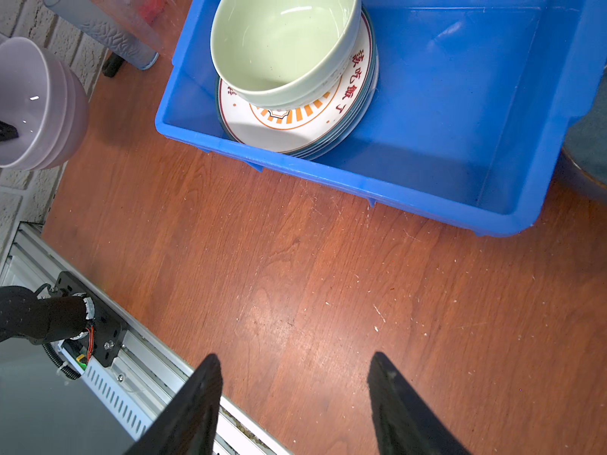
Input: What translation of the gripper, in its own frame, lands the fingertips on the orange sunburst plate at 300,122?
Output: 0.4 in right, then 2.0 in up, then 10.0 in forward.
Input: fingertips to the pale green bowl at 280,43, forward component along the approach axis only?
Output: Approximately 11.6 in.
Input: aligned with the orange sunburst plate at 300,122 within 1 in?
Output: No.
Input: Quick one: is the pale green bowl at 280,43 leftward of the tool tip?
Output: Yes.
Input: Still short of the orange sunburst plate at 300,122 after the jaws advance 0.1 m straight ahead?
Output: Yes.
